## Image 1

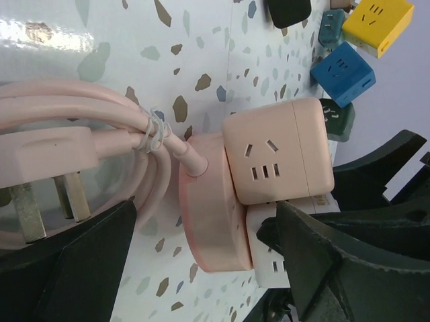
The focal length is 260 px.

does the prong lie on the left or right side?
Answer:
left
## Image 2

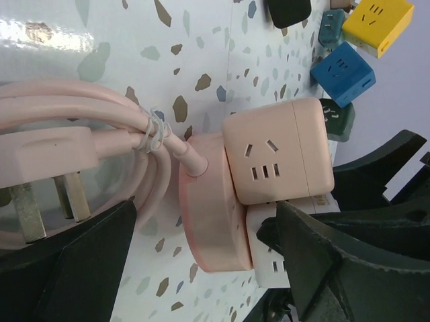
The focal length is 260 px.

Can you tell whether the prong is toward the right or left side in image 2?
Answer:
left
